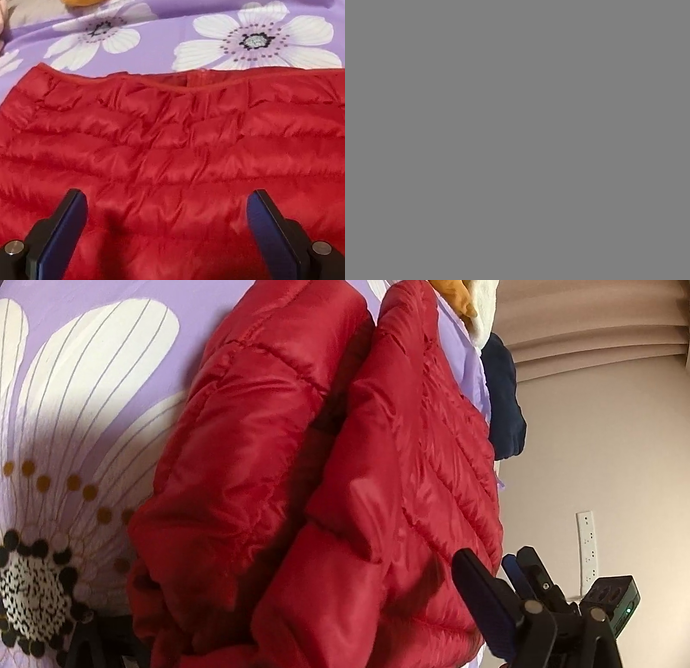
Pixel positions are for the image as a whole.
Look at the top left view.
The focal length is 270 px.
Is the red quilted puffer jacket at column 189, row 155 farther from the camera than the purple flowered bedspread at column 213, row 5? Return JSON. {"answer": false}
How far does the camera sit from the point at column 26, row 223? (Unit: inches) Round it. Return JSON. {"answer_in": 6}
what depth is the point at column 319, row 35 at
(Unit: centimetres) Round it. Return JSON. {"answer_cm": 33}
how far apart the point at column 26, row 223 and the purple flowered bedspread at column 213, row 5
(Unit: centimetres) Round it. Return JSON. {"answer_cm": 42}
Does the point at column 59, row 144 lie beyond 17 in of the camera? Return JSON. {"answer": false}
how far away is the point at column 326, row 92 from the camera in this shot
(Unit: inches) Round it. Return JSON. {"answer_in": 7}
